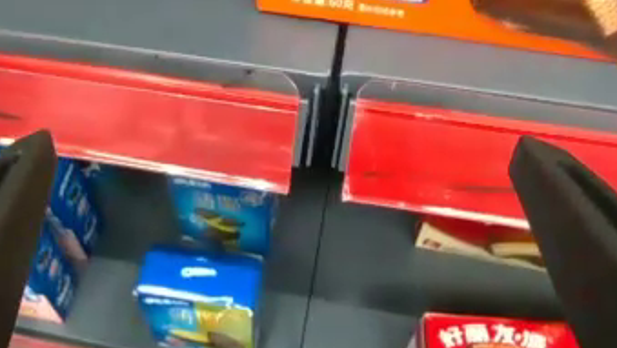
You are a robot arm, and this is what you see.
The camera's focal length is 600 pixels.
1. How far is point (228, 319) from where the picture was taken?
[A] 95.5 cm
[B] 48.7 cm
B
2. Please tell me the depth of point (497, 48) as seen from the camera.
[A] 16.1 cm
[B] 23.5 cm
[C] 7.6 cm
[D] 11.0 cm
B
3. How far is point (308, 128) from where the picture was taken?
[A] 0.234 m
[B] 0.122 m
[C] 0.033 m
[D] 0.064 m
A
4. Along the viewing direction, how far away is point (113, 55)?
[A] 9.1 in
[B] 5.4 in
A
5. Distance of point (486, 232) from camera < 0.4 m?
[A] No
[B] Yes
A
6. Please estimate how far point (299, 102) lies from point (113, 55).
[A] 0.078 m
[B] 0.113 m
A
